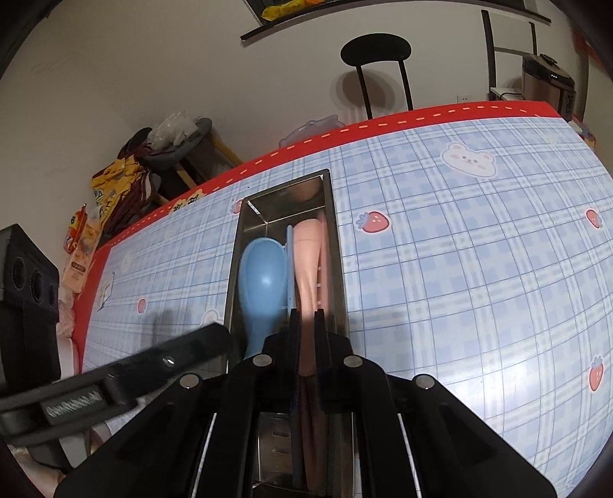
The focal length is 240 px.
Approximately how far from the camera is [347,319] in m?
0.142

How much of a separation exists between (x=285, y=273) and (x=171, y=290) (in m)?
0.218

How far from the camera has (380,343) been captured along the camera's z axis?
0.158m

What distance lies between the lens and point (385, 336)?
0.159m

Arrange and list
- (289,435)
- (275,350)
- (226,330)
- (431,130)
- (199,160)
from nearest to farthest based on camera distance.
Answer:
(275,350) → (226,330) → (289,435) → (431,130) → (199,160)

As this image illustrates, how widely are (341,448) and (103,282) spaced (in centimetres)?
62.3

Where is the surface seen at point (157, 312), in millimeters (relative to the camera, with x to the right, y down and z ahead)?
(-208, 81, 277)

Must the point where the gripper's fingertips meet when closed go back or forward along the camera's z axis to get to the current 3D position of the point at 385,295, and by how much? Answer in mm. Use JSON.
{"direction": "forward", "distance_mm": 44}

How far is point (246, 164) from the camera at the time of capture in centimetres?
35.7

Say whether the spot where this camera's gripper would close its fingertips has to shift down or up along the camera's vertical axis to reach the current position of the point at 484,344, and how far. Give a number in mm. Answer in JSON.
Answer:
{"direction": "down", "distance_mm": 27}

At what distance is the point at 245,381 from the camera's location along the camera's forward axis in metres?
0.067

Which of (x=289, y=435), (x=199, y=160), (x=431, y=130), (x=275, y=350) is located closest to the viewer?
(x=275, y=350)

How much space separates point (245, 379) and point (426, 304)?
0.141 metres

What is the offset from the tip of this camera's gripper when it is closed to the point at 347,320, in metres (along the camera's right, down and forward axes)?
(0.025, 0.004, 0.012)

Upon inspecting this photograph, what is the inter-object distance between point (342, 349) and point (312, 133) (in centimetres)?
105.6

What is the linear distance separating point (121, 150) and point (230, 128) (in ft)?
1.831

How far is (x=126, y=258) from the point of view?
0.414 metres

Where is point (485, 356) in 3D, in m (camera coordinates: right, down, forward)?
(0.127, 0.071, 0.118)

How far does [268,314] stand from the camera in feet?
0.470

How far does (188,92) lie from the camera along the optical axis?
77.8 cm

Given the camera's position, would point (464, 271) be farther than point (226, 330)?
Yes

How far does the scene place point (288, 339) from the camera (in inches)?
3.64

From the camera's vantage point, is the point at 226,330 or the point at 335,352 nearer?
the point at 335,352

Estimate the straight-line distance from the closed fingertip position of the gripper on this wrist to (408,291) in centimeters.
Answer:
8.7

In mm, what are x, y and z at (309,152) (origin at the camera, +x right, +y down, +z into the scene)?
(6, -141, 304)

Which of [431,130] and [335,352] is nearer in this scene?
[335,352]

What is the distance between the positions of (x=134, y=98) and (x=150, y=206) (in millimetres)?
648
